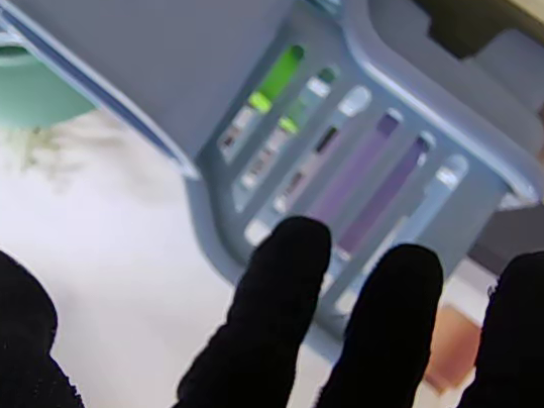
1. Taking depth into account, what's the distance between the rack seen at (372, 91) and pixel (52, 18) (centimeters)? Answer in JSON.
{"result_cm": 15.2}
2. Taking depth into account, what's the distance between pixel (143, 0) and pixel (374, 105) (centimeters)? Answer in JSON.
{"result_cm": 12.1}
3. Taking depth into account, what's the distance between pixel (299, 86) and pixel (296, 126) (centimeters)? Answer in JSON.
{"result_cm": 2.1}
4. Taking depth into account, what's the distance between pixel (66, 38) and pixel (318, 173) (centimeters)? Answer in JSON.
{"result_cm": 13.4}
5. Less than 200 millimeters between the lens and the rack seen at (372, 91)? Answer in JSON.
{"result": false}
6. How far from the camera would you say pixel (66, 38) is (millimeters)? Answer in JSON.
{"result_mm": 240}
